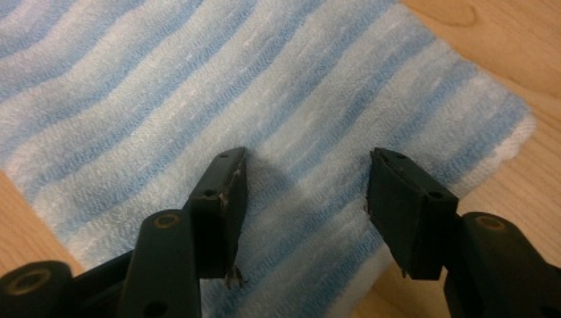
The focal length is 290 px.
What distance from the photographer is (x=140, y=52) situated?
0.368 ft

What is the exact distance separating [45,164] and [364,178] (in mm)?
112

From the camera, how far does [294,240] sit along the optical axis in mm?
95

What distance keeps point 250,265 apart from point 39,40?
0.123m

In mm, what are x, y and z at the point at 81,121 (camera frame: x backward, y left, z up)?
(-109, 76, 15)

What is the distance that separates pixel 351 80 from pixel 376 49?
1.5 cm

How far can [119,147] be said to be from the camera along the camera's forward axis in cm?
10.6

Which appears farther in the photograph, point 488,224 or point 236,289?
point 236,289

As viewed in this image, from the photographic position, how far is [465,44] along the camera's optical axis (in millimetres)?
118

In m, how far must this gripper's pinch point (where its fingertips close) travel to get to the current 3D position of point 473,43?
0.091

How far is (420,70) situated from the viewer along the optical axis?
100 mm

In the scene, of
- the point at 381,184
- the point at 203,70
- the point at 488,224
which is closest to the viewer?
the point at 488,224

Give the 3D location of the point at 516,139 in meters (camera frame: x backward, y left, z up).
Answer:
(-0.109, -0.091, 0.008)

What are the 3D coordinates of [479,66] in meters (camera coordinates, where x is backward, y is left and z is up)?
(-0.115, -0.081, 0.038)

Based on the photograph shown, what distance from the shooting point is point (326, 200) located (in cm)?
9.7

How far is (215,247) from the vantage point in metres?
0.072

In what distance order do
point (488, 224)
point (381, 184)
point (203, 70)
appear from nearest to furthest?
1. point (488, 224)
2. point (381, 184)
3. point (203, 70)

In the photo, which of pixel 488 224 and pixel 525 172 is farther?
pixel 525 172

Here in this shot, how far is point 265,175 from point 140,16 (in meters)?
0.080

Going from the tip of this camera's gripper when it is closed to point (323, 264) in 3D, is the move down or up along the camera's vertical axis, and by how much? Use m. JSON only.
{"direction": "down", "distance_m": 0.026}

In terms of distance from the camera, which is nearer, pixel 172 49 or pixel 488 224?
pixel 488 224

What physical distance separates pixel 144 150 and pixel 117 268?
51mm

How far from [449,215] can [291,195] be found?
47mm

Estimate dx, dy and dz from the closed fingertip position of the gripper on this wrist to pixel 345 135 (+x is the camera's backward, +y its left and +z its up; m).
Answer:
(0.013, -0.014, 0.017)

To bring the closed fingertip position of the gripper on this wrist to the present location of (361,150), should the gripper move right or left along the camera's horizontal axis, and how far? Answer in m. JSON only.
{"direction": "right", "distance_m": 0.019}

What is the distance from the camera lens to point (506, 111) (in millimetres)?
98

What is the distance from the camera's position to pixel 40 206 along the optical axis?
0.098m
